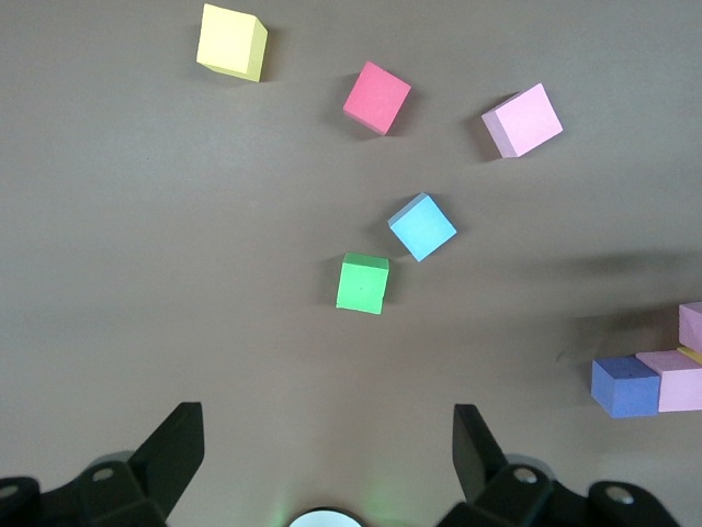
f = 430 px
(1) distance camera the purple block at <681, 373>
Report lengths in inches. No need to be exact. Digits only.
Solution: 22
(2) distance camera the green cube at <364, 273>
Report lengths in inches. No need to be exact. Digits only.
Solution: 21
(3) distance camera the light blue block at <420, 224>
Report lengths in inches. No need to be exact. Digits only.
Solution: 21
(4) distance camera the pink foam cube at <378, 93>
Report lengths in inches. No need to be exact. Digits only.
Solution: 19
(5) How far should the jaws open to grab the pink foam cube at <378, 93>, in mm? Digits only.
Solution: 58
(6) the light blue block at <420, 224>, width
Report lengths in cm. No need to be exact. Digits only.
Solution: 6
